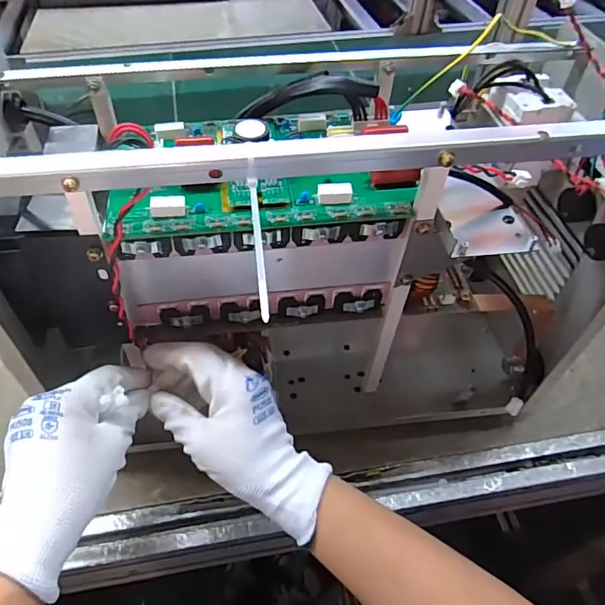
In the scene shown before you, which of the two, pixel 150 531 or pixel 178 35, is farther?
pixel 178 35

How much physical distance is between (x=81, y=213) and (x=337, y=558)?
27.7cm

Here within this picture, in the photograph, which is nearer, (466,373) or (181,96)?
(466,373)

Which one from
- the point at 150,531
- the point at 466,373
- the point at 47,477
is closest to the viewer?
the point at 47,477

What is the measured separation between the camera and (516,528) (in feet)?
3.587

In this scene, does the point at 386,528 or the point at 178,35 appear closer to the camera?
the point at 386,528

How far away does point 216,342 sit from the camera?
17.67 inches

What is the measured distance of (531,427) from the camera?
51.9 cm

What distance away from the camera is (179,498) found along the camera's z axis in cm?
45.0

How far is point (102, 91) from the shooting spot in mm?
338

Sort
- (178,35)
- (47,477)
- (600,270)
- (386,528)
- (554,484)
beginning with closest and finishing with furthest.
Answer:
(47,477) < (386,528) < (600,270) < (554,484) < (178,35)

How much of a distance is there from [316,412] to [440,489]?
0.133 m

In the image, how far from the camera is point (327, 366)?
534mm

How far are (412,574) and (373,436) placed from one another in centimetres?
17.1

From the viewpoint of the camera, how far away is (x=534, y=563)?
3.552ft

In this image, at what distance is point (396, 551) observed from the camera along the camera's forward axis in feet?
1.084

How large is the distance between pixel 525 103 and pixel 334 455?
348 mm

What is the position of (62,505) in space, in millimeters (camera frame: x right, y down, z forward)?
(-141, 117, 280)

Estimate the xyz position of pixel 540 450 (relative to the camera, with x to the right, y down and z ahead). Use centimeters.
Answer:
(22.9, 14.2, 50.5)

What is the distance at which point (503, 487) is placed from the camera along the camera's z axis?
0.481 metres

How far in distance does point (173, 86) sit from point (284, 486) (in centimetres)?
83.1

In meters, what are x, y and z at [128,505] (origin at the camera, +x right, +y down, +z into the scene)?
(-0.161, 0.184, 0.443)

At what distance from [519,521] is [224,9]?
1.409 metres
